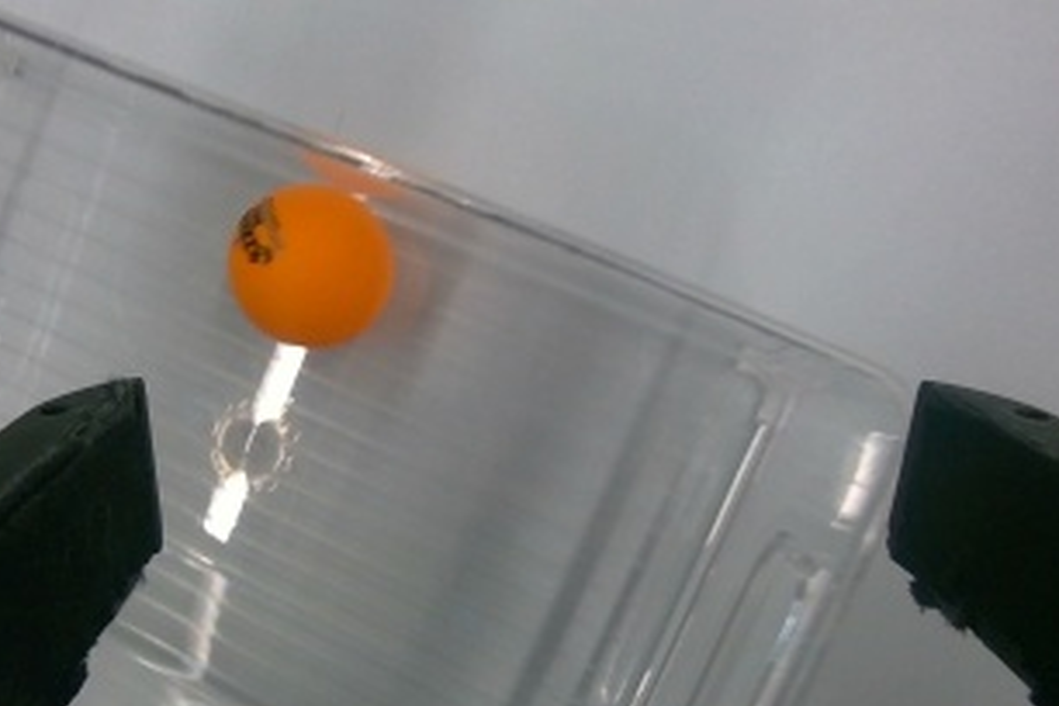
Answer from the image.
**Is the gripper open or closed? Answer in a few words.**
The gripper is open.

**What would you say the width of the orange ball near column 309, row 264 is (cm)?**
3.8 cm

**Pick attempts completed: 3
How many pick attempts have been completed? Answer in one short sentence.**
3 pick attempts have been completed.

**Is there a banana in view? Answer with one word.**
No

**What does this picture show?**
An orange ball with dark printing on it sits in a clear plastic container on a pale grey surface, with two dark gripper fingers at the sides.

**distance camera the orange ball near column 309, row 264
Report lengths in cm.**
17.1 cm

